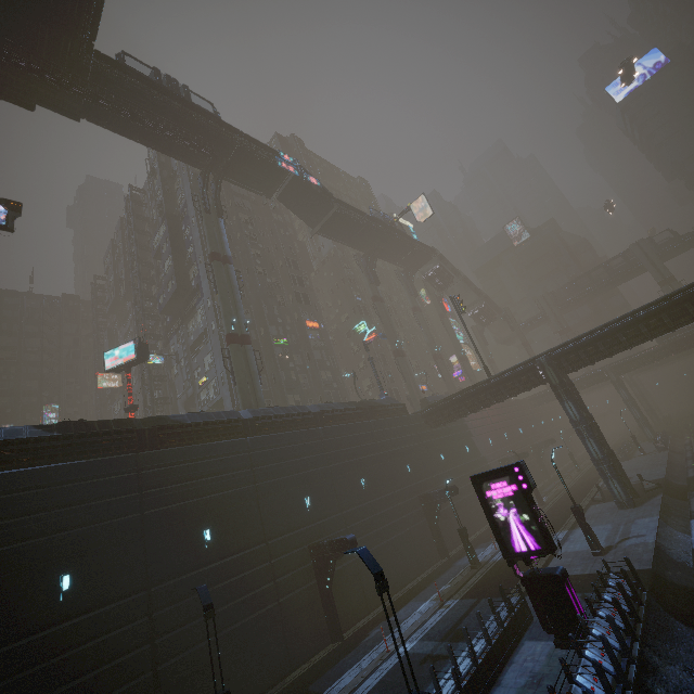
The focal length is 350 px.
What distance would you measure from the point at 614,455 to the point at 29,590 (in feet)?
117

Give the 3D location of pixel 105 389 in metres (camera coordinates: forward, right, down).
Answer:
(60.41, -42.00, 7.46)

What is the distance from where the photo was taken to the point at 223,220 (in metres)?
36.9

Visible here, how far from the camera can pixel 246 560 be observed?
59.6ft

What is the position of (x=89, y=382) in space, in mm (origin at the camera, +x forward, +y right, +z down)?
(70188, -52092, 7128)

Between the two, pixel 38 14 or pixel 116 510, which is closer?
pixel 116 510

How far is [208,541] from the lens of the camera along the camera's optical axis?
17516mm

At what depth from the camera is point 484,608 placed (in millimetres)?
17000

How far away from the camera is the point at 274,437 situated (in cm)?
2288

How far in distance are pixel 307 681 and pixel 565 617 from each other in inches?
461

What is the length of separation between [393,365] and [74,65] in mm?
49081

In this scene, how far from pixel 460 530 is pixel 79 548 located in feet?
70.3

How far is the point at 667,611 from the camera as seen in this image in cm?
1315

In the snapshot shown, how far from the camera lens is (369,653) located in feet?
54.1

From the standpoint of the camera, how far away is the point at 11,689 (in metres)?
11.5

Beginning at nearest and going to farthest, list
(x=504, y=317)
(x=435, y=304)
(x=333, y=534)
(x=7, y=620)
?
(x=7, y=620), (x=333, y=534), (x=435, y=304), (x=504, y=317)

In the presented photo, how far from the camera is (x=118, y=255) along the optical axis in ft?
197

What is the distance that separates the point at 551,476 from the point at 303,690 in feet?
156

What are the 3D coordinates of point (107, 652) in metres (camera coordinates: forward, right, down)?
(13.34, -9.19, 11.73)

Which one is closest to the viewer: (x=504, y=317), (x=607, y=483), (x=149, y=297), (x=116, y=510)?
(x=116, y=510)

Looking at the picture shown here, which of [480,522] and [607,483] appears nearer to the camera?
[607,483]

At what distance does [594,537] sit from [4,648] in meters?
26.0

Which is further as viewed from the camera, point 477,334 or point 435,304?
point 477,334
